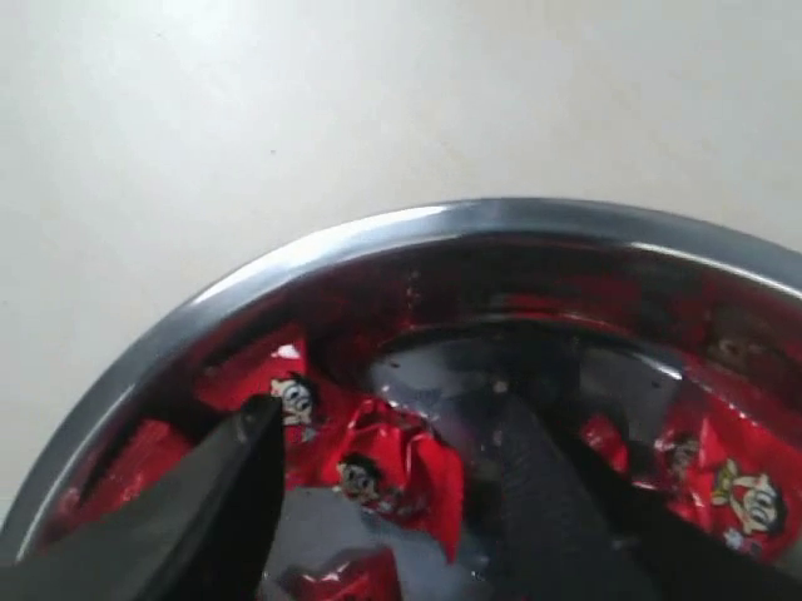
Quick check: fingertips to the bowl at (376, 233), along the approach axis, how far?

The remaining forward travel before the fingers are even with the bowl at (376, 233) is 1.3 cm.

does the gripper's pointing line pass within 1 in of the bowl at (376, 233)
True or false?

false

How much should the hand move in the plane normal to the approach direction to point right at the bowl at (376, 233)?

The sideways and vertical offset from the gripper's axis to the bowl at (376, 233) is 0.4 cm left and 3.7 cm up.

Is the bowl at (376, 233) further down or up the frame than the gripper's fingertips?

In the frame, the bowl at (376, 233) appears further up.

